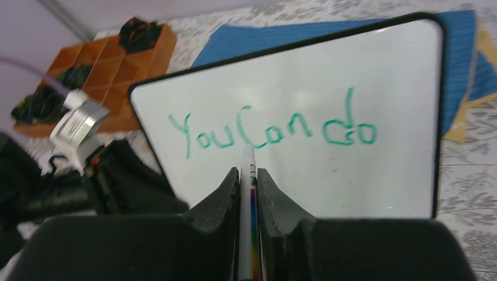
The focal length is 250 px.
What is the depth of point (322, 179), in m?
0.264
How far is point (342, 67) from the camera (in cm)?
21.0
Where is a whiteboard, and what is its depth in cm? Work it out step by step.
Pixel: (328, 102)
Edge pixels: (137, 115), (438, 115)
Apparent size = 438 - 137 = 301 px
Physical size ≈ 29.6 cm
Depth = focal length · physical size / apparent size = 250 · 29.6 / 301 = 24.6 cm
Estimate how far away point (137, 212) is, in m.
0.310
